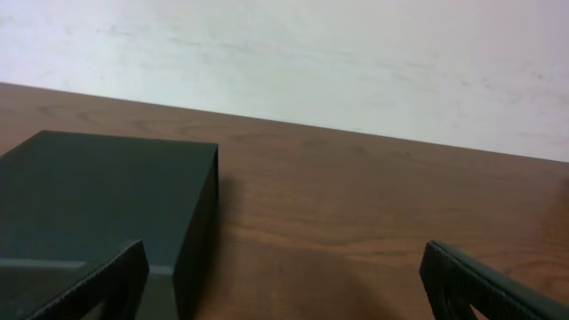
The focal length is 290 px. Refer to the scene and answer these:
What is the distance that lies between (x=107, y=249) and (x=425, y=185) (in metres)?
0.442

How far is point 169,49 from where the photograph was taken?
0.573 metres

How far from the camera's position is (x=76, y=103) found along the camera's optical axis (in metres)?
0.597

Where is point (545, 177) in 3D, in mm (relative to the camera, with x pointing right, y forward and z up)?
(485, 526, -34)

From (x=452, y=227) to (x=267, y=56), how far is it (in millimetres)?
424

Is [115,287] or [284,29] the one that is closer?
[115,287]

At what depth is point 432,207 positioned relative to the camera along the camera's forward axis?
1.357ft

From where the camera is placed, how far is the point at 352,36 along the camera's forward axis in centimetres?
52.5

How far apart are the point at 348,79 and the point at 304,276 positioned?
1.314ft

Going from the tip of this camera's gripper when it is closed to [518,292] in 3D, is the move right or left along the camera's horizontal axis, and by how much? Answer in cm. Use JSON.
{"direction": "right", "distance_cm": 5.1}

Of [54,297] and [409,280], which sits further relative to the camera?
[409,280]

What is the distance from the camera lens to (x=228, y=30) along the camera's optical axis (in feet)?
1.783

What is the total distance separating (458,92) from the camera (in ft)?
1.805

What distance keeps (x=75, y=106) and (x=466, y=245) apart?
2.369ft

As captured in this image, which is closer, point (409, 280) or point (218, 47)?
point (409, 280)

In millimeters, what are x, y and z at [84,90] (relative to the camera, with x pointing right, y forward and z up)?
(-439, 637, 153)

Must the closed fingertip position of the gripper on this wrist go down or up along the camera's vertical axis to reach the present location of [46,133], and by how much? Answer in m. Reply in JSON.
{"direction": "up", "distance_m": 0.063}

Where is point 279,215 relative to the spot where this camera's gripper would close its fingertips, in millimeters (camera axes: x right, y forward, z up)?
(-3, 273, -37)

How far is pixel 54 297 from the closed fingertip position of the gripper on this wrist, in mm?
59

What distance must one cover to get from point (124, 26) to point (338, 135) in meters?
0.475

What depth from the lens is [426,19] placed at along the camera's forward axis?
0.499m

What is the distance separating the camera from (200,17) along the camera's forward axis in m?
0.538

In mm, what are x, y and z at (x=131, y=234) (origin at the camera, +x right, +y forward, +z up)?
(-111, 212, -56)

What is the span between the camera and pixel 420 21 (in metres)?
0.502

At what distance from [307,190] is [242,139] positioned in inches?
7.11

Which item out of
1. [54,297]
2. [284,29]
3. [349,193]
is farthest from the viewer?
[284,29]

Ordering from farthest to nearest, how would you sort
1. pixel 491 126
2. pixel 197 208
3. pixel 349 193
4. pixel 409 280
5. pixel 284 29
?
pixel 491 126 > pixel 284 29 > pixel 349 193 > pixel 409 280 > pixel 197 208
